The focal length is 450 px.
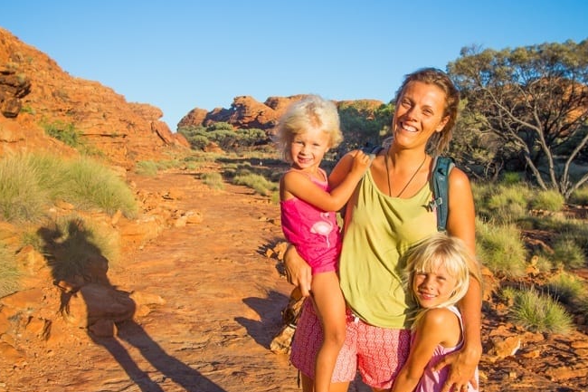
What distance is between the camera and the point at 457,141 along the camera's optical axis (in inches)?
729

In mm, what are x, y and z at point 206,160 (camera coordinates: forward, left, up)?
(34550, 6674, 2691)

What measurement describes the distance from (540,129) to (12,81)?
1621 centimetres

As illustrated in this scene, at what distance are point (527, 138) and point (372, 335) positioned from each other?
19271mm

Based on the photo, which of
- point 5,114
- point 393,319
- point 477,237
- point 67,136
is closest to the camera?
point 393,319

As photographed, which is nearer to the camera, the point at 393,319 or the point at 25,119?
the point at 393,319

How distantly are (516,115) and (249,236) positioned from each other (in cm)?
1398

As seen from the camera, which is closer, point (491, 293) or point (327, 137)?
point (327, 137)

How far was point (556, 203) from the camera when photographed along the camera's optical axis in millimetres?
12265

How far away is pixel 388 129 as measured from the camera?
1043 inches

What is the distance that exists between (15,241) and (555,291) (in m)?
6.90

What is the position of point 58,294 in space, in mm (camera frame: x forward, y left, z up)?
(4720, 2465, -1033)

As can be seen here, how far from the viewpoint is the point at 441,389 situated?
155cm

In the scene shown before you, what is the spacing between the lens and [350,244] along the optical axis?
1.81 meters

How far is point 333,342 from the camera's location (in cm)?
178

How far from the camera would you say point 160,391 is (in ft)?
11.3

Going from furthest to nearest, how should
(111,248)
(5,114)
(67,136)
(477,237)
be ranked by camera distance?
(67,136)
(5,114)
(477,237)
(111,248)

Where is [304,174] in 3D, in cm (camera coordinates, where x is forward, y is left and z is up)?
(197, -5, 9)

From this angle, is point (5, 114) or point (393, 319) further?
point (5, 114)

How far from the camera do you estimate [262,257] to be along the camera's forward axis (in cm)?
768

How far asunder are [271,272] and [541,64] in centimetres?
1404

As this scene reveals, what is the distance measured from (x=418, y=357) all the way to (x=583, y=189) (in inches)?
613

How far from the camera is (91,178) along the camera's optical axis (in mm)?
8926
